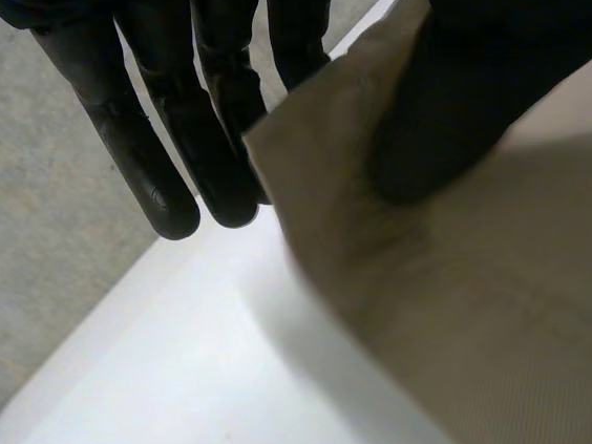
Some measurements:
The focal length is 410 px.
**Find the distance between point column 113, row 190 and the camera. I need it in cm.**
56.0 cm

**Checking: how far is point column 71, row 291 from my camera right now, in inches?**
22.1 in

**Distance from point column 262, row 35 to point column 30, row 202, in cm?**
39.4 cm

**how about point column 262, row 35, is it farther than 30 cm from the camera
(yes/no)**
Yes

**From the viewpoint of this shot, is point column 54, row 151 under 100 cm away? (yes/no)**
Yes

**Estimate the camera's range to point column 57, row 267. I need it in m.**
0.550 m

